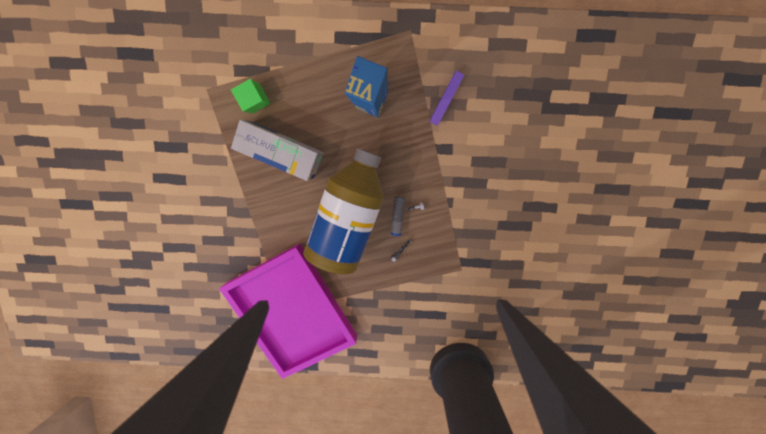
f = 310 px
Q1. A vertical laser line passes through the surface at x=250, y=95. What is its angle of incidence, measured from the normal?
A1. 0 deg

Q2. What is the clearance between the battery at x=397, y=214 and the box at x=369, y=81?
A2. 10.0 cm

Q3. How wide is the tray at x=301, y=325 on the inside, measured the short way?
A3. 10.7 cm

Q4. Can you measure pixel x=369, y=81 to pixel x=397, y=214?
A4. 17.6 cm

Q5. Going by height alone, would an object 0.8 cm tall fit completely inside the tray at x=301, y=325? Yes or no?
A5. yes

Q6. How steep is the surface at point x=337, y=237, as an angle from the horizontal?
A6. 1 deg

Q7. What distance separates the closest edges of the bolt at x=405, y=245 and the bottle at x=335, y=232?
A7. 4.3 cm

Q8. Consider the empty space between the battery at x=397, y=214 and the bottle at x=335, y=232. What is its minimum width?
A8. 2.0 cm

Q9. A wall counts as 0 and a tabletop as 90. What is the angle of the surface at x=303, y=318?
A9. 90 deg

